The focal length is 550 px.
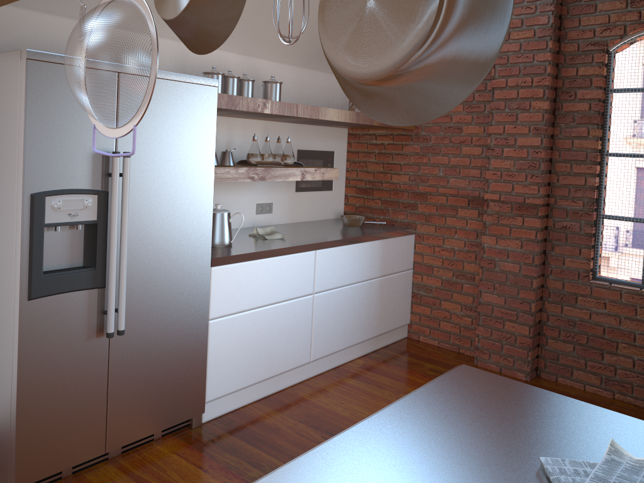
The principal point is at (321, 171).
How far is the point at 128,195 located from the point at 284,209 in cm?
194

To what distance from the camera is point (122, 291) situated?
2.38 m

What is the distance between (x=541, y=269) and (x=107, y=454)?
2751 millimetres

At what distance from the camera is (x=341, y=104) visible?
4.66 metres

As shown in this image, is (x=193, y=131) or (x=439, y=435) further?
(x=193, y=131)

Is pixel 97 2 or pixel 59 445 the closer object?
pixel 59 445

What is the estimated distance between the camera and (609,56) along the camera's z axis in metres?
3.49

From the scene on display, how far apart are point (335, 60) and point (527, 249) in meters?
3.32

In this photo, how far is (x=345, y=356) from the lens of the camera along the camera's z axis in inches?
148

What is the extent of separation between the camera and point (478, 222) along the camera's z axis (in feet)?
13.0

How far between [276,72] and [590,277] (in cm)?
253

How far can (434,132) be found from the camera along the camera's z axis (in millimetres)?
4212

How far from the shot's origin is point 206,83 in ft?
8.88

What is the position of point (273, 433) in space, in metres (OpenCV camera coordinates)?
(-0.24, 1.32, 2.80)

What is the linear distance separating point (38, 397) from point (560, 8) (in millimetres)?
3598

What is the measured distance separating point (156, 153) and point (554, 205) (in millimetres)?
2563

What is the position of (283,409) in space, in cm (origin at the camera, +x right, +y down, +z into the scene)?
(-21, 131, 306)

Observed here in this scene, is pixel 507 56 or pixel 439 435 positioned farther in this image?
pixel 507 56

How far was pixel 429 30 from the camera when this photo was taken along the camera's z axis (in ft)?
1.81

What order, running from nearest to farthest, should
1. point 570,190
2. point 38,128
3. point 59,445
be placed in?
point 38,128 < point 59,445 < point 570,190

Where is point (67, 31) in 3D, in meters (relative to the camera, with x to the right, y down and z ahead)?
(-1.33, -0.73, 2.90)

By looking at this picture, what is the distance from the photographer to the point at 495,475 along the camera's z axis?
0.95 meters

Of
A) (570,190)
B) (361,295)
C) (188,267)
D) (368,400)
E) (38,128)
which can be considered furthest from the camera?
(361,295)
